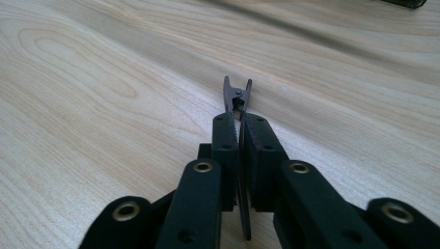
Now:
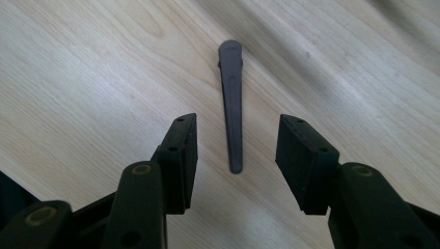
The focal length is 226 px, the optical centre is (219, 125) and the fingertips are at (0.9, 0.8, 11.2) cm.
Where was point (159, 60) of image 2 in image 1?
[131, 117]
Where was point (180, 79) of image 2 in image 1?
[153, 131]
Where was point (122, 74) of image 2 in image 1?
[89, 135]
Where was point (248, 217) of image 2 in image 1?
out of view
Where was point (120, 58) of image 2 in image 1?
[90, 121]
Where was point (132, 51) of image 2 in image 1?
[104, 113]
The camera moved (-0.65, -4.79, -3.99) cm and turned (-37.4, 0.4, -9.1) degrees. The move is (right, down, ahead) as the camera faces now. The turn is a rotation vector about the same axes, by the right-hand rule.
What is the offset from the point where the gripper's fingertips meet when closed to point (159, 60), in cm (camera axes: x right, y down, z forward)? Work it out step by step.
Same point in image 1: (131, 117)
Lens distortion: small
With the camera's turn undone = (131, 117) rotated by (37.4, -0.4, 9.1) degrees = (118, -82)
Parallax in y = -82 − 60 = -142 px
Pixels from centre = -82 − 125 = -207 px
Depth = (focal length × move down − pixels from centre × move ahead) ÷ parallax = (226 × (-4.79) − (-207) × (-3.99)) ÷ (-142) = (-1082.54 − 825.93) ÷ (-142) = -1908.47 ÷ (-142) = 13.4 cm
Right of the camera = (x − centre x) × depth ÷ focal length = (159 − 219) × 13.4 ÷ 226 = -3.6 cm
Down from the camera = (y − centre y) × depth ÷ focal length = (60 − 125) × 13.4 ÷ 226 = -3.9 cm
From the fingertips = (right, down, depth) − fingertips = (-3.6, -3.9, 13.4) − (0.9, 0.8, 11.2) = (-4.5, -4.7, 2.2) cm
If I closed now, would that point be between the fingertips? no
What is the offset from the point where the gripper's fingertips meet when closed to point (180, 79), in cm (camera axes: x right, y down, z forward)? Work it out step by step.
Same point in image 1: (153, 131)
Lens distortion: small
With the camera's turn undone = (153, 131) rotated by (37.4, -0.4, 9.1) degrees = (148, -53)
Parallax in y = -53 − 79 = -132 px
Pixels from centre = -53 − 125 = -178 px
Depth = (focal length × move down − pixels from centre × move ahead) ÷ parallax = (226 × (-4.79) − (-178) × (-3.99)) ÷ (-132) = (-1082.54 − 710.22) ÷ (-132) = -1792.76 ÷ (-132) = 13.6 cm
Right of the camera = (x − centre x) × depth ÷ focal length = (180 − 219) × 13.6 ÷ 226 = -2.3 cm
Down from the camera = (y − centre y) × depth ÷ focal length = (79 − 125) × 13.6 ÷ 226 = -2.8 cm
From the fingertips = (right, down, depth) − fingertips = (-2.3, -2.8, 13.6) − (0.9, 0.8, 11.2) = (-3.2, -3.6, 2.4) cm
If I closed now, would that point be between the fingertips? no
